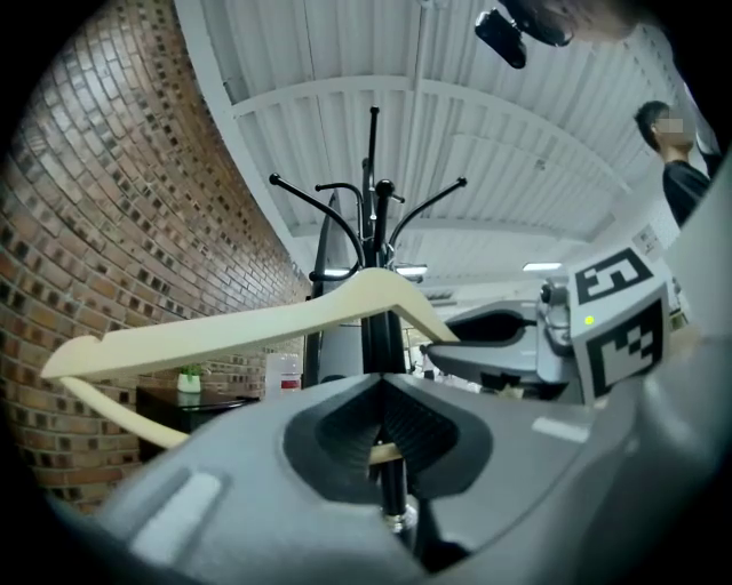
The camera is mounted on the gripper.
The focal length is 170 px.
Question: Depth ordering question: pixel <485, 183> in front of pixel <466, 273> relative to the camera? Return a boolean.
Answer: True

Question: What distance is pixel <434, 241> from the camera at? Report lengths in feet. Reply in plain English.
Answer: The photo places pixel <434, 241> at a depth of 7.7ft.

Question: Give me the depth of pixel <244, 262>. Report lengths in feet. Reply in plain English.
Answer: Pixel <244, 262> appears at a camera distance of 3.4ft.

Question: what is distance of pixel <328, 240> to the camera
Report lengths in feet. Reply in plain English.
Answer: The range from the camera to pixel <328, 240> is 1.3ft.

